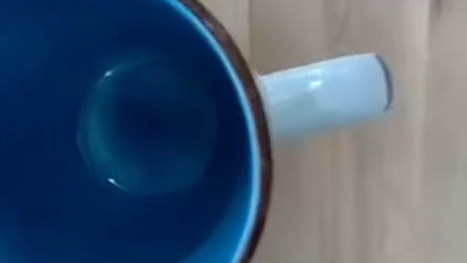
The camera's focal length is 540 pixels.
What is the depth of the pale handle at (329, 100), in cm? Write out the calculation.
True size ≈ 1.5 cm
Endpoints: (320, 61), (335, 126)
Size in pixels = √((335 − 320)² + (126 − 61)²) = 67 px
Depth = focal length × true size / size in pixels = 540 × 1.5 / 67 = 12.1 cm
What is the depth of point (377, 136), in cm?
23.8
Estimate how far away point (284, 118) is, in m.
0.119
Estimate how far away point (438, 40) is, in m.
0.226
